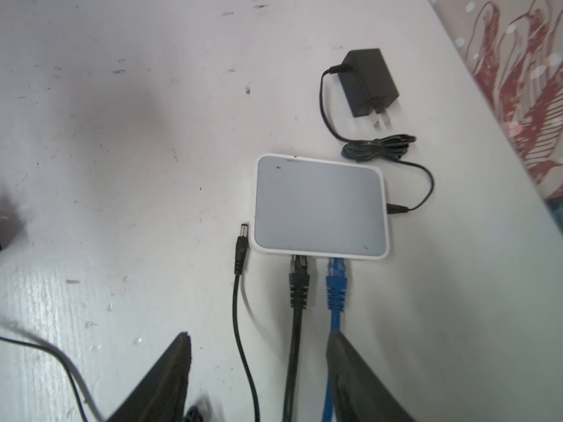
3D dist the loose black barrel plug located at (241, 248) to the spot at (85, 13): 9.3 inches.
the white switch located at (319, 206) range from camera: 7.0 inches.
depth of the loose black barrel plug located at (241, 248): 6.8 inches.
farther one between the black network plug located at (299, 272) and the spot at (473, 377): The spot at (473, 377).
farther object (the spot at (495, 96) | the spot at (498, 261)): The spot at (495, 96).
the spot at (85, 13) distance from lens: 7.5 inches.
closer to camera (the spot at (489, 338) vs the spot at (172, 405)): The spot at (172, 405).
